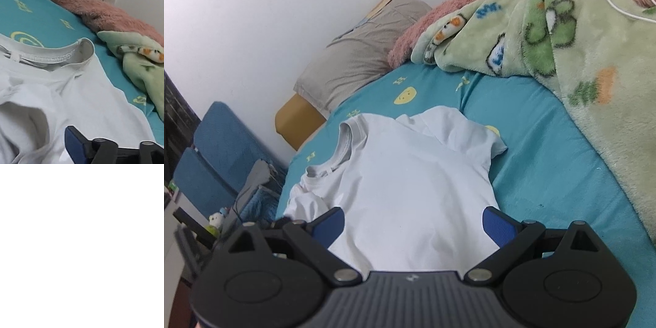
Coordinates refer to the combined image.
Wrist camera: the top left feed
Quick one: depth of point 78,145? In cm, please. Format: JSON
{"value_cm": 11.3}
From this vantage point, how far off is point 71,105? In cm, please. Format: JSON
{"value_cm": 30.5}
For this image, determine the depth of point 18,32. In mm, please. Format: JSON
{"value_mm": 420}
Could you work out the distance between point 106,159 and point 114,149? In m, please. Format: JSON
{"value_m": 0.012}
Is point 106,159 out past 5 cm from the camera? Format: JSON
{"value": true}
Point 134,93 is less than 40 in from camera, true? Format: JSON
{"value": true}
